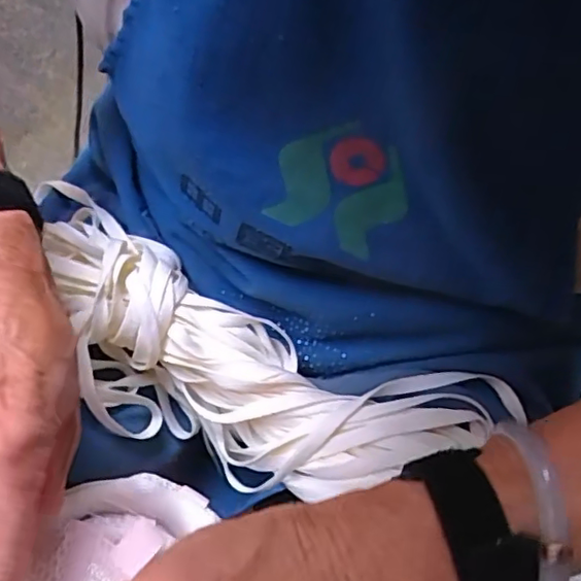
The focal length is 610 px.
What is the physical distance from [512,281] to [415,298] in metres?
0.050

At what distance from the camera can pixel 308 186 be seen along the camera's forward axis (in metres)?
0.290

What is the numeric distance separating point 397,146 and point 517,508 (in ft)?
0.505

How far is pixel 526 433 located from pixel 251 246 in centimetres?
15.6

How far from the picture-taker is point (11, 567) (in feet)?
0.654

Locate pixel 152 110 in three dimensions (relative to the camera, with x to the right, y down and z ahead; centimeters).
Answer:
(-6.7, -8.8, 29.7)

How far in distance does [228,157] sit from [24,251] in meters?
0.098

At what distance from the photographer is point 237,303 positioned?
0.367 metres

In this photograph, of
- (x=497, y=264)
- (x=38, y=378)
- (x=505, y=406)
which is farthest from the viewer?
(x=505, y=406)

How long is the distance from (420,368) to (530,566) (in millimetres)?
145

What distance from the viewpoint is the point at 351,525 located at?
0.218m

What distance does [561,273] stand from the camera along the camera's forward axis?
0.964 feet

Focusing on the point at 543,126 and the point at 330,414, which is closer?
the point at 543,126

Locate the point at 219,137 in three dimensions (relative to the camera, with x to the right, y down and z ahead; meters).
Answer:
(-0.032, -0.069, 0.276)

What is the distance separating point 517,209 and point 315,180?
0.092 meters

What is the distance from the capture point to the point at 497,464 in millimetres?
223

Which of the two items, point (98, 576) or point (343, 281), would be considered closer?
point (98, 576)

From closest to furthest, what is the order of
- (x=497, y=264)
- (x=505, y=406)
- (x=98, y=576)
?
(x=98, y=576) < (x=497, y=264) < (x=505, y=406)

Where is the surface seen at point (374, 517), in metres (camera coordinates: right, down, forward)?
(0.030, 0.081, 0.218)

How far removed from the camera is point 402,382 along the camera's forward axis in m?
0.329

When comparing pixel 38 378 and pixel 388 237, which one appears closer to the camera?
pixel 38 378

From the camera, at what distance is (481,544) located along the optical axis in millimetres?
202

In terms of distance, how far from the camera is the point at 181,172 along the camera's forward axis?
306 millimetres
